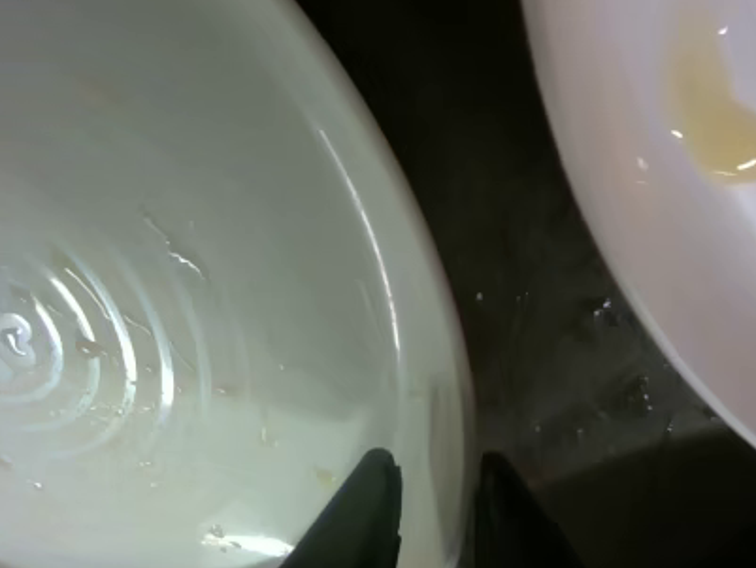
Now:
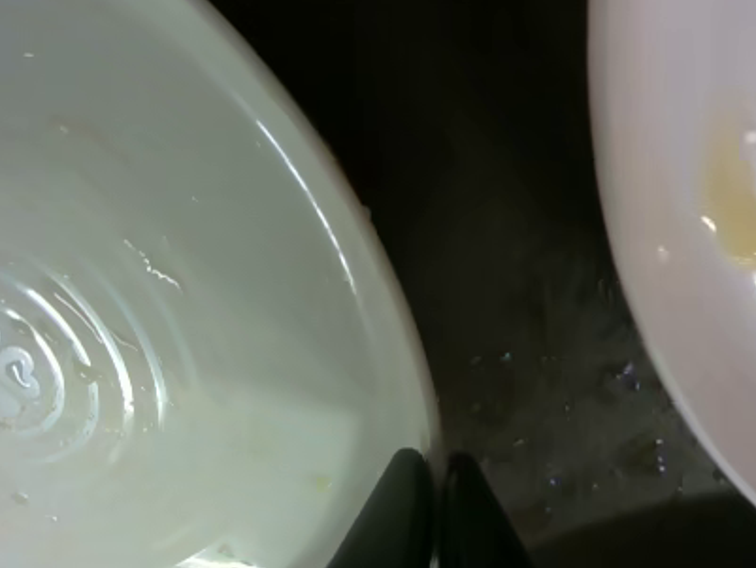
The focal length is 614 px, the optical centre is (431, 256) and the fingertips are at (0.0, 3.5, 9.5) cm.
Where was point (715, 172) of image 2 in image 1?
[682, 76]
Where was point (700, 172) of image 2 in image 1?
[665, 77]
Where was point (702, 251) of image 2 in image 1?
[675, 167]
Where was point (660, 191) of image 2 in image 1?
[623, 95]
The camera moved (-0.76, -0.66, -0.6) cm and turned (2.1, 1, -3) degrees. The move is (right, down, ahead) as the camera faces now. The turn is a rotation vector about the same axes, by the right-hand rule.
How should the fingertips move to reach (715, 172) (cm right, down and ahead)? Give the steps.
In image 1: (682, 76)
Lens distortion: small
Corrected for the turn = (682, 76) rotated by (-2.1, -1, 3) degrees = (676, 114)
Parallax in y = 114 - 172 = -58 px
Pixels from centre = 114 - 256 = -142 px
Depth = (focal length · move down - pixels from centre · move ahead) / parallax = (614 · (-0.66) - (-142) · (-0.6)) / (-58) = (-405.24 - 85.2) / (-58) = -490.44 / (-58) = 8.5 cm
Right of the camera = (x - centre x) · depth / focal length = (715 - 431) · 8.5 / 614 = 3.9 cm
Down from the camera = (y - centre y) · depth / focal length = (172 - 256) · 8.5 / 614 = -1.2 cm
From the fingertips = (right, down, depth) - fingertips = (3.9, -1.2, 8.5) - (0.0, 3.5, 9.5) = (3.9, -4.7, -1.0) cm
Between the fingers? no
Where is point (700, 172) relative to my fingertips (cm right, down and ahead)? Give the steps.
In image 1: (665, 77)
Lens distortion: small
Corrected for the turn = (665, 77) rotated by (-2.1, -1, 3) degrees = (659, 114)
Parallax in y = 114 - 172 = -58 px
Pixels from centre = 114 - 256 = -142 px
Depth = (focal length · move down - pixels from centre · move ahead) / parallax = (614 · (-0.66) - (-142) · (-0.6)) / (-58) = (-405.24 - 85.2) / (-58) = -490.44 / (-58) = 8.5 cm
Right of the camera = (x - centre x) · depth / focal length = (700 - 431) · 8.5 / 614 = 3.7 cm
Down from the camera = (y - centre y) · depth / focal length = (172 - 256) · 8.5 / 614 = -1.2 cm
From the fingertips = (right, down, depth) - fingertips = (3.7, -1.2, 8.5) - (0.0, 3.5, 9.5) = (3.7, -4.7, -1.0) cm
Between the fingers? no
